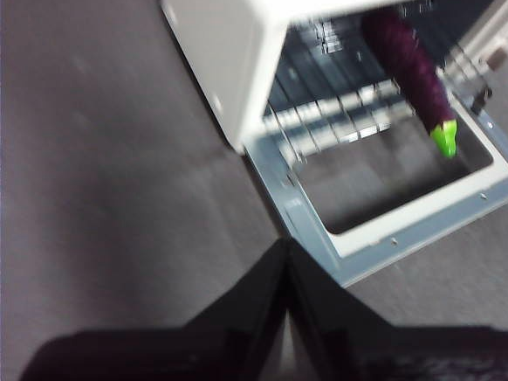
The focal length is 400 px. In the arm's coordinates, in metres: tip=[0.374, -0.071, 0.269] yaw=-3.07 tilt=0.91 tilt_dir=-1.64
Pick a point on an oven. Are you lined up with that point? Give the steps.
Oven: at (219, 32)
Where the gripper would land if it went straight down: (234, 357)
Error right in the picture ≈ -0.036 m
Error up in the picture ≈ 0.216 m
Picture right, in the arm's axes = (cos(yaw), sin(yaw)) = (cos(-3.07), sin(-3.07)) = (-0.997, -0.072)
Picture up, in the arm's axes = (-sin(yaw), cos(yaw)) = (0.072, -0.997)
Move = error right × picture right + error up × picture up = -0.036 × (-0.997, -0.072) + 0.216 × (0.072, -0.997) = (0.051, -0.213) m
Goal = tip + move = (0.374, -0.071) + (0.051, -0.213) = (0.425, -0.284) m
Length of the move = √(0.051² + (-0.213)²) = 0.219 m
Lined up (within 0.02 m)? 0.219 ≥ 0.02, so no
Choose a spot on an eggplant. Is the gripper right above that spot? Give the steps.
Eggplant: at (410, 61)
Where the gripper would land if it went straight down: (234, 357)
Error right in the picture ≈ 0.141 m
Error up in the picture ≈ 0.242 m
Picture right, in the arm's axes = (cos(yaw), sin(yaw)) = (cos(-3.07), sin(-3.07)) = (-0.997, -0.072)
Picture up, in the arm's axes = (-sin(yaw), cos(yaw)) = (0.072, -0.997)
Move = error right × picture right + error up × picture up = 0.141 × (-0.997, -0.072) + 0.242 × (0.072, -0.997) = (-0.123, -0.251) m
Goal = tip + move = (0.374, -0.071) + (-0.123, -0.251) = (0.251, -0.322) m
Length of the move = √((-0.123)² + (-0.251)²) = 0.280 m
Lined up (within 0.02 m)? 0.280 ≥ 0.02, so no
